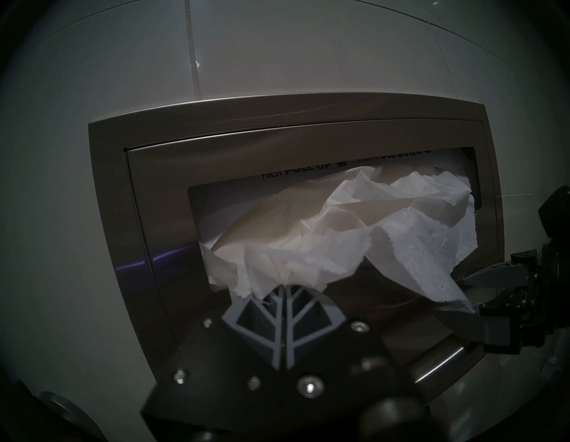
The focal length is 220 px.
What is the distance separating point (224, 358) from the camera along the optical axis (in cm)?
6.2

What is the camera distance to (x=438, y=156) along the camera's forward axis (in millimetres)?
225

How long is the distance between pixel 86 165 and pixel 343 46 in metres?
0.24

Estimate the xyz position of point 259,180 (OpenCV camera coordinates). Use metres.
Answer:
(-0.019, -0.032, 0.168)

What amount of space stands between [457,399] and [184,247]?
0.33 metres

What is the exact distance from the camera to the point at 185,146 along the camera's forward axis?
14.2 cm

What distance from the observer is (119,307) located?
137mm

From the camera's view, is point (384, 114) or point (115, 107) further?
point (384, 114)

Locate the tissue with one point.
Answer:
[339,234]

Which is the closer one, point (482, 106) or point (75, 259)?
point (75, 259)

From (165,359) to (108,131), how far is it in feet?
0.55

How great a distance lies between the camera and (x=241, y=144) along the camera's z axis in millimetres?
152

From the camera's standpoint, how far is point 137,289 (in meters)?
0.14

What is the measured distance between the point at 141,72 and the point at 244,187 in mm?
118

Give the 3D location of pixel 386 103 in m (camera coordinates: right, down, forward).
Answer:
(0.095, -0.109, 0.187)

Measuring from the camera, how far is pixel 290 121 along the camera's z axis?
162 millimetres

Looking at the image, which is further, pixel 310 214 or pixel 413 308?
pixel 413 308

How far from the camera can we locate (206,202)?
0.516 feet
